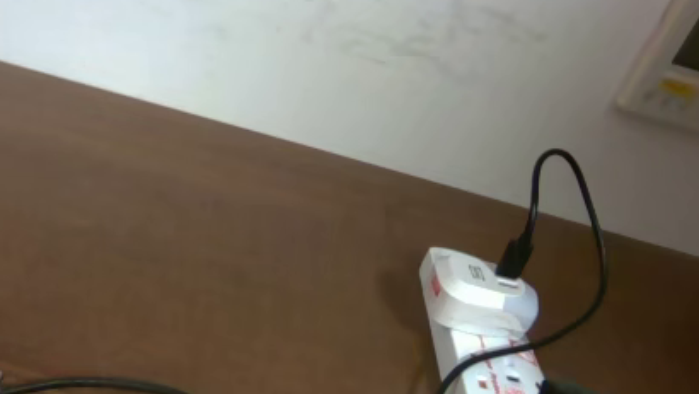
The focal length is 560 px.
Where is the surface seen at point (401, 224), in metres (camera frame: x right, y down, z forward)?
(0.047, 0.026, 0.540)

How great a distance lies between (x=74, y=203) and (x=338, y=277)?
0.210m

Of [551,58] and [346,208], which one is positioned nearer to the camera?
[346,208]

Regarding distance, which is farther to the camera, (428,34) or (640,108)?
(640,108)

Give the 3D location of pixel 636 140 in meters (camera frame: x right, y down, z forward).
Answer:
(0.306, -0.061, 0.644)

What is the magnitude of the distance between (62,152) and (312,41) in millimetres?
272

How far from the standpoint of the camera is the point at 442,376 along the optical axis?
366 millimetres

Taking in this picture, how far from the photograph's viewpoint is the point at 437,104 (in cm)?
61.3

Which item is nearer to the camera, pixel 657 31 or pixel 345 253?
pixel 345 253

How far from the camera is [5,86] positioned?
51.7 centimetres

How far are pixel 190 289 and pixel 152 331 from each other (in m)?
0.049

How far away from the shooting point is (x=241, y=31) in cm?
56.4

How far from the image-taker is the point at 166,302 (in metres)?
0.342

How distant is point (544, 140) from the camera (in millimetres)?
638

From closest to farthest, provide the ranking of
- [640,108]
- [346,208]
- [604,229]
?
[346,208] < [640,108] < [604,229]

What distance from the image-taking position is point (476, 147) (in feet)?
2.097

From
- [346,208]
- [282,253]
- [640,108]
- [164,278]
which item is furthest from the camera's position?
[640,108]

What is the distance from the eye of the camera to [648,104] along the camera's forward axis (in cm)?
61.4

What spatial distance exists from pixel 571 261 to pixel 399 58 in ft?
0.883

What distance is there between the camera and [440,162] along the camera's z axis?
2.121 feet

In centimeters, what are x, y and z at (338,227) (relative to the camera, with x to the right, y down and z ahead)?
(-1.2, 2.7, 49.7)

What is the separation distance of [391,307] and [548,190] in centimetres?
32.9

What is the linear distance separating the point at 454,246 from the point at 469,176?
14.3cm
